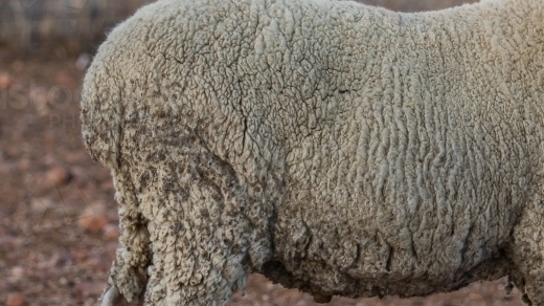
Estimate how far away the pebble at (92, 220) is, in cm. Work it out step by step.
Edge pixels: (94, 202), (94, 234)
True span ~ 17.7 cm
Apparent span = 234 - 202 = 32 px
Focal length ~ 2230 px
Depth = focal length * true span / apparent span = 2230 * 17.7 / 32 = 1233.5 cm
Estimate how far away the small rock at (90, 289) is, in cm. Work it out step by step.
Edge pixels: (74, 288), (104, 290)
True span ~ 15.0 cm
Apparent span = sqrt((104 - 74)**2 + (290 - 288)**2) = 30 px
Depth = focal length * true span / apparent span = 2230 * 15.0 / 30 = 1115.0 cm
